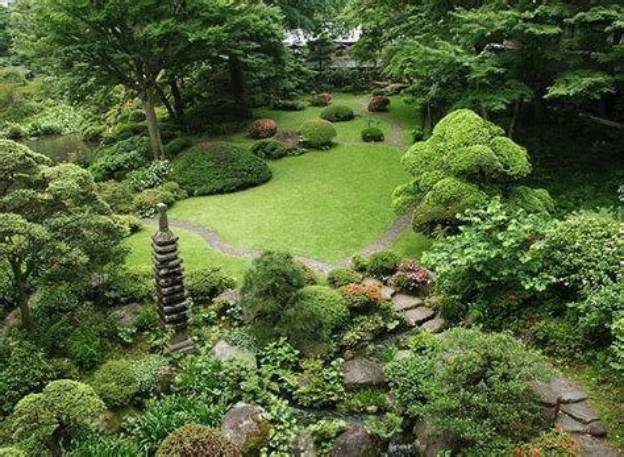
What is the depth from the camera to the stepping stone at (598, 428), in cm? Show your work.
Edge pixels: (587, 429), (606, 429)
Actual span across the line of sight ≈ 31.4 cm
Span in pixels = 606 − 587 = 19 px
Focal length ≈ 540 px
Depth = focal length × actual span / span in pixels = 540 × 31.4 / 19 = 892.4 cm
